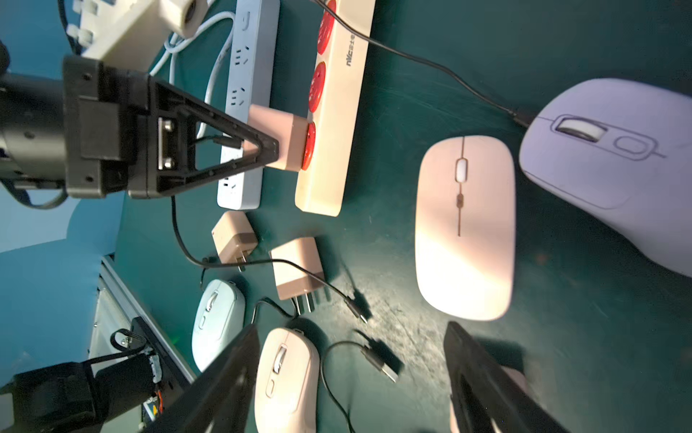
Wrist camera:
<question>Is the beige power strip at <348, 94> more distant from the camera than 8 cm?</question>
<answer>yes</answer>
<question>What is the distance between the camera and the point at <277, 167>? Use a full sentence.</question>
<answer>From the viewpoint of this photo, the point at <277, 167> is 18.7 cm away.</answer>
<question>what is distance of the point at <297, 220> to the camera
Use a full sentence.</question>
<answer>The estimated depth of the point at <297, 220> from the camera is 24.8 cm.</answer>
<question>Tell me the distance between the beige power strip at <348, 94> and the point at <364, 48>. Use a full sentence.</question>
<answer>The straight-line distance between the beige power strip at <348, 94> and the point at <364, 48> is 3.5 cm.</answer>
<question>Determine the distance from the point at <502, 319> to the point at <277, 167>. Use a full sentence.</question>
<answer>The estimated distance from the point at <277, 167> to the point at <502, 319> is 18.4 cm.</answer>
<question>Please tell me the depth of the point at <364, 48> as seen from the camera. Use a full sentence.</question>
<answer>Relative to the camera, the point at <364, 48> sits at a depth of 18.5 cm.</answer>
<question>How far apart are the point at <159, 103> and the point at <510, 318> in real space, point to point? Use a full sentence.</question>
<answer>distance from the point at <159, 103> to the point at <510, 318> is roughly 24.2 cm</answer>
